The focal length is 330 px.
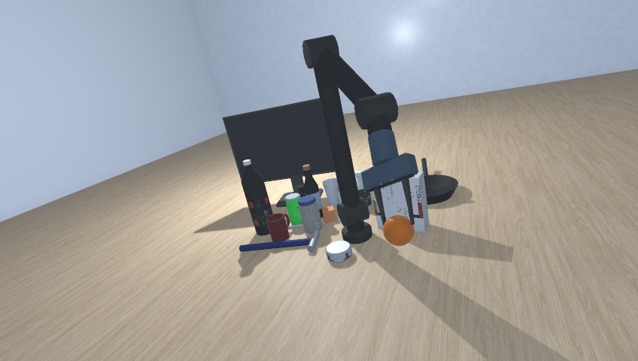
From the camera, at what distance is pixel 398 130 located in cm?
264.4

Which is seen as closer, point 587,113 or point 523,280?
point 523,280

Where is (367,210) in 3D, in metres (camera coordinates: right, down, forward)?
(0.165, 0.103, 1.119)

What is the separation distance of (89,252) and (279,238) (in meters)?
1.003

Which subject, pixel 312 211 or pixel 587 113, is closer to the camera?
pixel 312 211

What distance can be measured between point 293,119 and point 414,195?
69.8cm

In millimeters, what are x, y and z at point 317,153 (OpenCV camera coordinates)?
(-5, -126, 1561)

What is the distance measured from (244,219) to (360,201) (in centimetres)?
65.6

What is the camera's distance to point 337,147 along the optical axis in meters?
1.053

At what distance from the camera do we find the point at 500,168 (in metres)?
1.494

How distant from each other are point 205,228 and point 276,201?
0.365 metres

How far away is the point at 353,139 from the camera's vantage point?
2.678 meters

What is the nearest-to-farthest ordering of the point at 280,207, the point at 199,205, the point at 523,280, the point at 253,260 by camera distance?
the point at 523,280, the point at 253,260, the point at 280,207, the point at 199,205

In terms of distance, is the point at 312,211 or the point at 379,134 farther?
the point at 312,211

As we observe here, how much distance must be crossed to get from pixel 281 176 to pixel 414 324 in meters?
1.034

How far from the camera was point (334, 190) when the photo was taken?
1.467m

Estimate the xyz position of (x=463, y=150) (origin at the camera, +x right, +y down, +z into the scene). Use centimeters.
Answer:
(80.9, -17.0, 184.3)

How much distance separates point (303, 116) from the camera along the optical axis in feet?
4.957

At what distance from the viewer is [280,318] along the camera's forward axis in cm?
86.4

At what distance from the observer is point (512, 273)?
84.1 cm

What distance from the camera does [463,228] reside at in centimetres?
108.8

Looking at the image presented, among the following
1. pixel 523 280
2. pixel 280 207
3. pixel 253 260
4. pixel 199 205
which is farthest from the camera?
pixel 199 205

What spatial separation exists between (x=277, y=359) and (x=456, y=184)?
95.9cm
